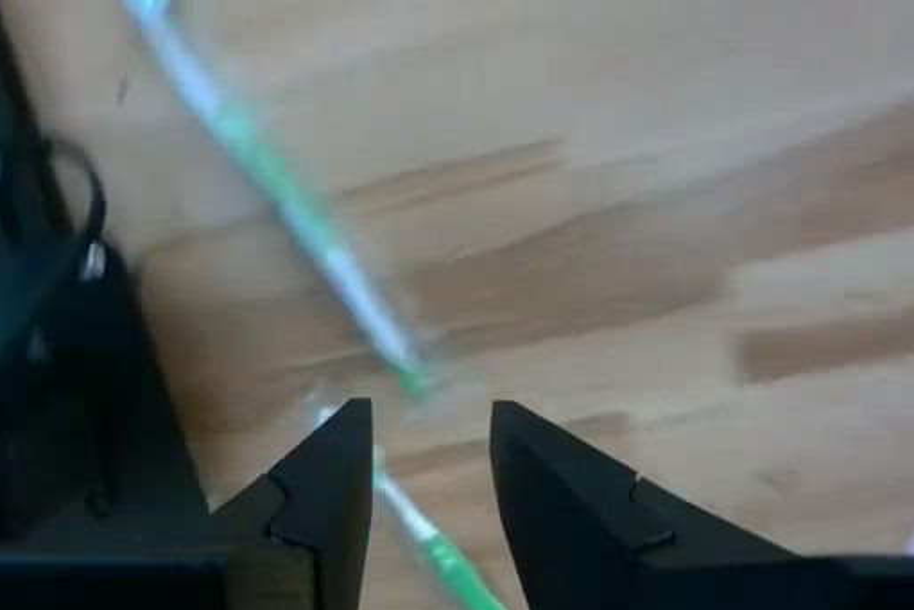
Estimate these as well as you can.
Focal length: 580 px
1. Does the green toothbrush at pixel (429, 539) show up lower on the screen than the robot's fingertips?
Yes.
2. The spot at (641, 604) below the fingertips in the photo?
Yes.
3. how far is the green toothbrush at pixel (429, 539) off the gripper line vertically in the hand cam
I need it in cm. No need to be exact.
10 cm down relative to the gripper axis.
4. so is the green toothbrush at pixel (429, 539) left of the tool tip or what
no
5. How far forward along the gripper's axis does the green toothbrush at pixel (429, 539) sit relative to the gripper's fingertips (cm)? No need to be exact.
About 9 cm, forward only.
